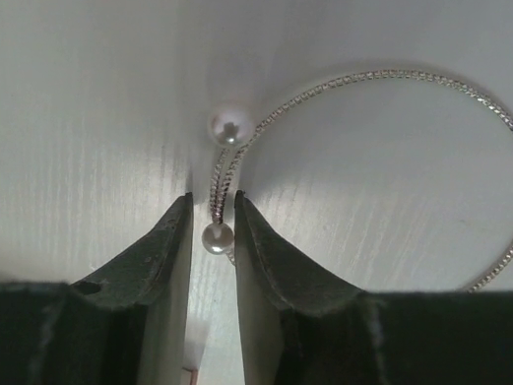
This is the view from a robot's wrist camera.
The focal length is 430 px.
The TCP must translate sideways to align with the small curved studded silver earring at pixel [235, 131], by 0.008 m right.
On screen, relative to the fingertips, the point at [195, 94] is higher.
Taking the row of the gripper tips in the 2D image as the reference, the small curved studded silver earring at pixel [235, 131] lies above it.
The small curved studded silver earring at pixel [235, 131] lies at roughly 0.140 m from the camera.
